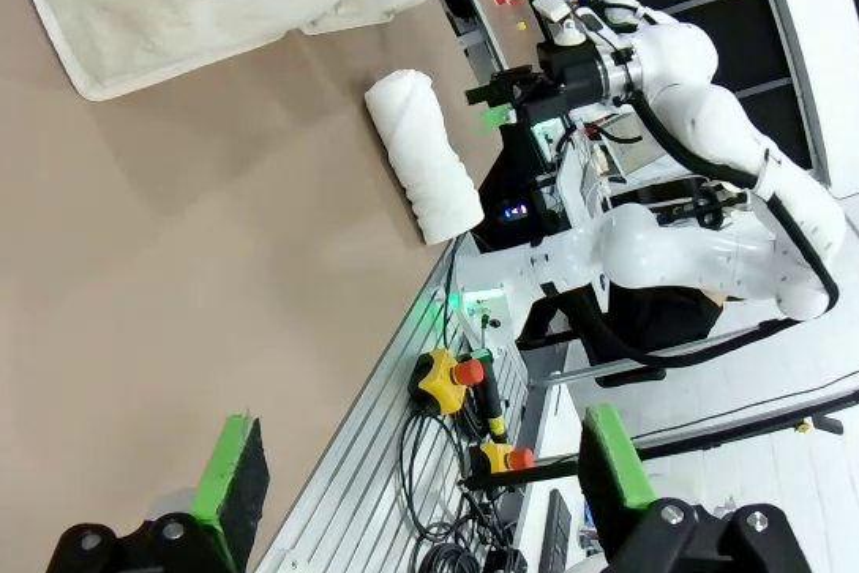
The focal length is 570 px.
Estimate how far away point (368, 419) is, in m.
0.751
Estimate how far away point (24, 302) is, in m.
0.267
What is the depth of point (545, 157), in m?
2.042
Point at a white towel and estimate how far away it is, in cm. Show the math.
Location: (423, 174)
Edge pixels: (390, 75), (457, 234)
Size in pixels = sqrt((457 - 390)^2 + (234 - 75)^2) = 173 px
Actual size ≈ 20.5 cm
Distance = focal length * actual size / size in pixels = 570 * 20.5 / 173 = 67.5 cm
